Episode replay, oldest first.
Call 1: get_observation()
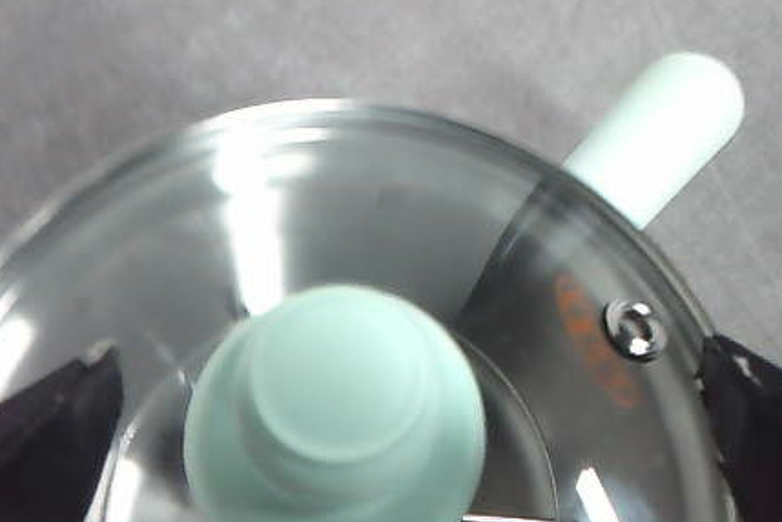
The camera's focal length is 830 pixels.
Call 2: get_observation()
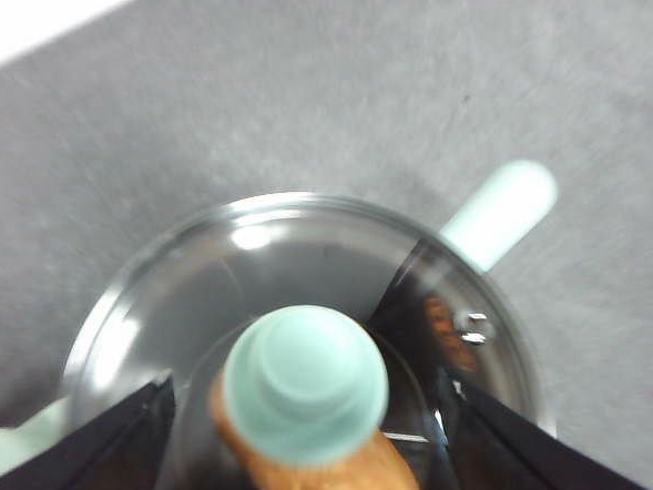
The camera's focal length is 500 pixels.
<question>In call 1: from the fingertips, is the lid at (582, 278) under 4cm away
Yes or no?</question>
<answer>no</answer>
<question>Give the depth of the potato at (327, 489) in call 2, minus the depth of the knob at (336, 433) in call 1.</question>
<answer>4.9cm</answer>
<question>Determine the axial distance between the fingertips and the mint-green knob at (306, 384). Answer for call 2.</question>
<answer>0.5cm</answer>
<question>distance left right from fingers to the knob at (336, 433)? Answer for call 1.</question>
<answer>1.2cm to the left</answer>
